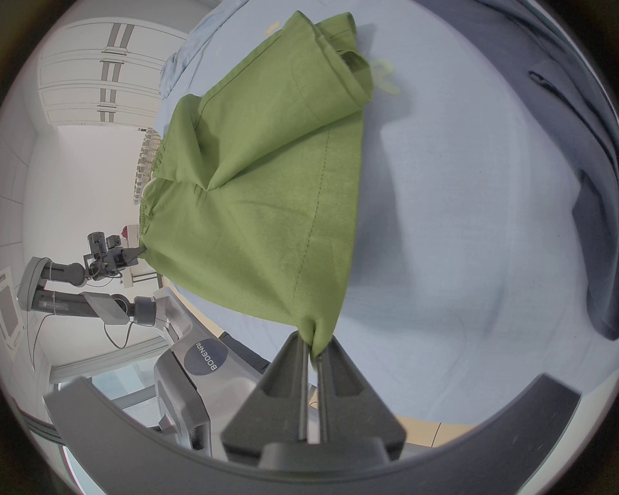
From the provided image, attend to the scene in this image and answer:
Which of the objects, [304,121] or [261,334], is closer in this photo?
[304,121]

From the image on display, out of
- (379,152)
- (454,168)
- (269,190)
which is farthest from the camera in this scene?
(269,190)

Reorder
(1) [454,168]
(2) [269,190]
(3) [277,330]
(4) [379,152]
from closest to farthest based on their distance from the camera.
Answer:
(1) [454,168], (4) [379,152], (2) [269,190], (3) [277,330]

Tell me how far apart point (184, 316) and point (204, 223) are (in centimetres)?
30.8

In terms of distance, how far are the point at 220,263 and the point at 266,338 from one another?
8.6 cm

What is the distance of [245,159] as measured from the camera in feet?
0.382

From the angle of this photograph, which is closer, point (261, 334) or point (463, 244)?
point (463, 244)

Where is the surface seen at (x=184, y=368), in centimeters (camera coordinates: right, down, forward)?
(-20.1, 19.5, 19.4)

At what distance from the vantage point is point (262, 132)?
9.4cm

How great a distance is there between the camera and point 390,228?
0.278 feet

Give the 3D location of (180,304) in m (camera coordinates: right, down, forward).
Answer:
(-0.331, 0.147, 0.354)

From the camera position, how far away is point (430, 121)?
0.065 metres

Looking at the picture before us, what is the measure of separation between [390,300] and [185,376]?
12.27 inches

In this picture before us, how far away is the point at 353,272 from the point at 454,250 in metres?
0.057

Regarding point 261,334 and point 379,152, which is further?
point 261,334

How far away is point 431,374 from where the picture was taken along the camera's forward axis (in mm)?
73

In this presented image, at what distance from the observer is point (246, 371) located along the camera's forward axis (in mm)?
194

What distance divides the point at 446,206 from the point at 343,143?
0.066 meters

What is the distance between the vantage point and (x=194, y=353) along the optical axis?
0.720 ft

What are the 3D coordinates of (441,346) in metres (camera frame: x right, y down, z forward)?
(0.076, 0.057, 0.071)

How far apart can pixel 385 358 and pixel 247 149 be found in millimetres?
175

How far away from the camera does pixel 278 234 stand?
0.108 meters

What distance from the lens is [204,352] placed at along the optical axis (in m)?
0.222
